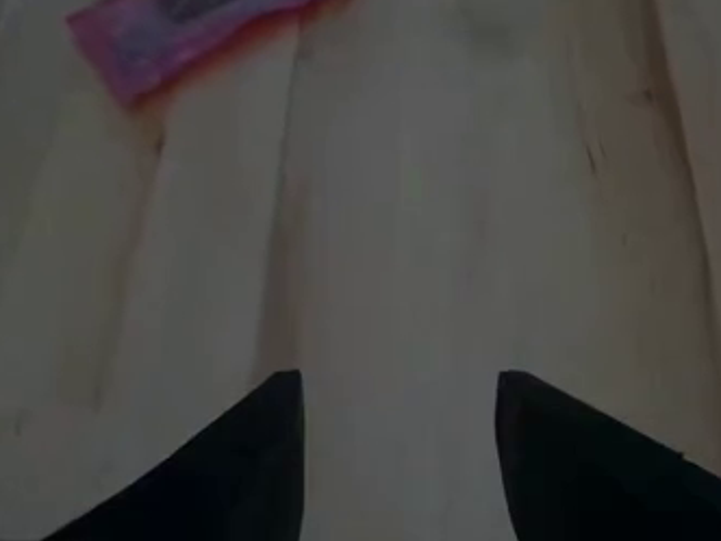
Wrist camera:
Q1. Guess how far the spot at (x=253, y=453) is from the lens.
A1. about 2.9 in

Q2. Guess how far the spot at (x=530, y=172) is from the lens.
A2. about 9.4 in

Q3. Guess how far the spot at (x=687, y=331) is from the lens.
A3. about 8.2 in

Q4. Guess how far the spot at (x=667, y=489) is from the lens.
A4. about 2.7 in

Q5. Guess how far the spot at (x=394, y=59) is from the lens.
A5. about 10.6 in

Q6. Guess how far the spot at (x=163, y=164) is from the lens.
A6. about 10.1 in

